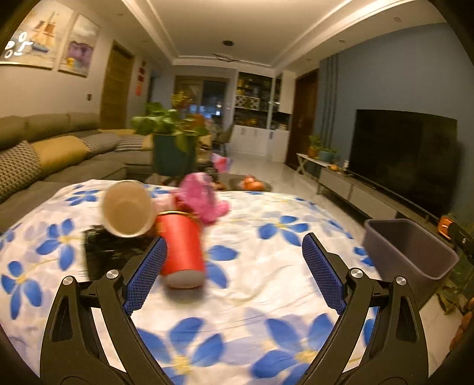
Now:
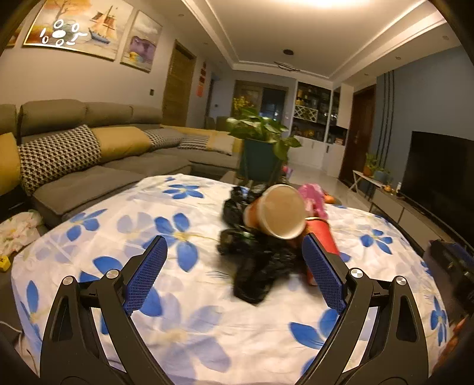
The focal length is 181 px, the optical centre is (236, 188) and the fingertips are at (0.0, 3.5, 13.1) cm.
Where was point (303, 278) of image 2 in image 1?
[162, 279]
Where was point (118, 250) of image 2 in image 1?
[21, 255]
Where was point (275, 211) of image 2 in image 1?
[116, 209]
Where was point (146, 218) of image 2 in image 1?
[43, 226]
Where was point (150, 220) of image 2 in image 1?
[45, 228]
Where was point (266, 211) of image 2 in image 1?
[106, 209]
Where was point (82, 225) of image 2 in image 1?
[6, 238]
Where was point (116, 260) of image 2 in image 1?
[19, 263]
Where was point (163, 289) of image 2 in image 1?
[44, 285]
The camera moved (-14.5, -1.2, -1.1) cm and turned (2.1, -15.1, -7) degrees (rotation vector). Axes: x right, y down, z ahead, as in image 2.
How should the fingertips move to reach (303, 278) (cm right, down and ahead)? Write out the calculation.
Same point in image 1: (162, 279)
Lens distortion: too large to triangulate
Depth ≈ 22.2 cm
Right of the camera ≈ 9.6 cm
Down from the camera ≈ 12.7 cm
Offset = (right, down, depth) - fingertips = (9.6, 12.7, 22.2) - (0.0, 3.5, 13.1) = (9.6, 9.2, 9.1) cm
Is that point where the fingertips would close? no
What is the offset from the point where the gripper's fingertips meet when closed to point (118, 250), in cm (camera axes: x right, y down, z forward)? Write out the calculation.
Same point in image 1: (21, 255)
Lens distortion: too large to triangulate
Depth ≈ 18.9 cm
Right of the camera ≈ -15.4 cm
Down from the camera ≈ 8.1 cm
Offset = (right, down, depth) - fingertips = (-15.4, 8.1, 18.9) - (0.0, 3.5, 13.1) = (-15.4, 4.6, 5.8) cm
Is that point where the fingertips would close? no
